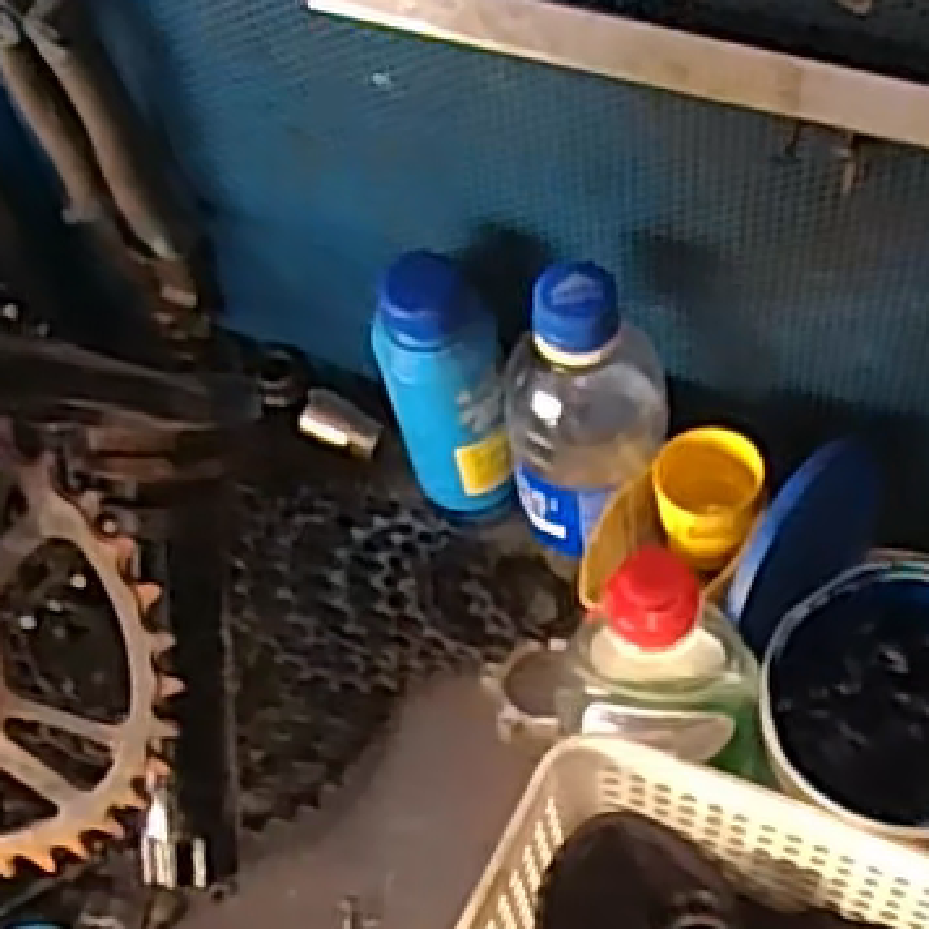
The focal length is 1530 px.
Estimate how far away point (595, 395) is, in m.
0.566
